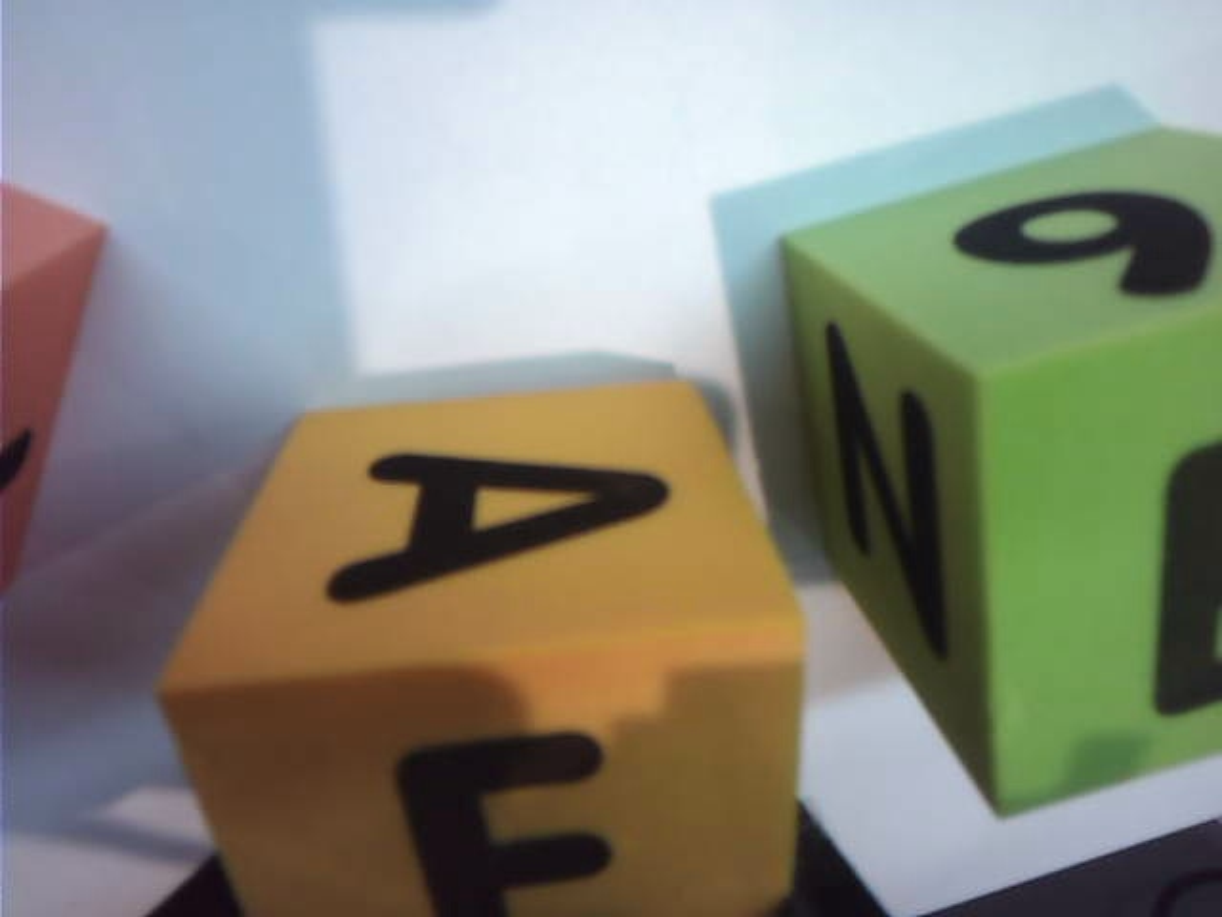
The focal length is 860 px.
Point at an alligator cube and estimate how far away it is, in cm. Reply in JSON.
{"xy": [499, 631], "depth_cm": 7.0}
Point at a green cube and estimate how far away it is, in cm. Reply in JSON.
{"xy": [1032, 480], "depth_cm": 6.9}
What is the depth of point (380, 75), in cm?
9.4
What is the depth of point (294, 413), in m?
0.109
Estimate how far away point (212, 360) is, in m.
0.105
